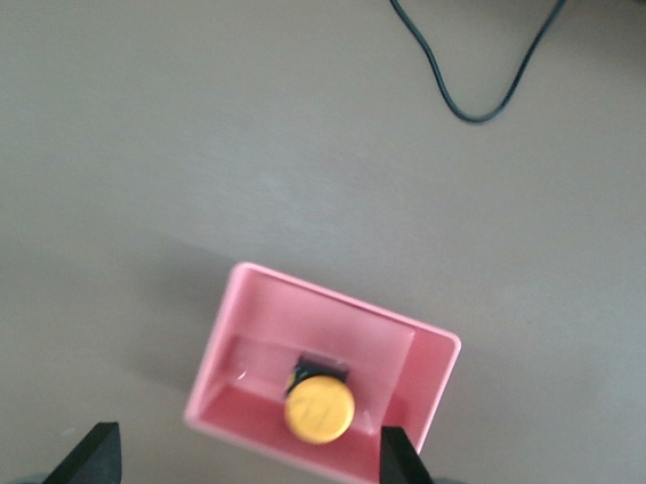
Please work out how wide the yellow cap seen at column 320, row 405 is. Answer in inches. 1.6 inches
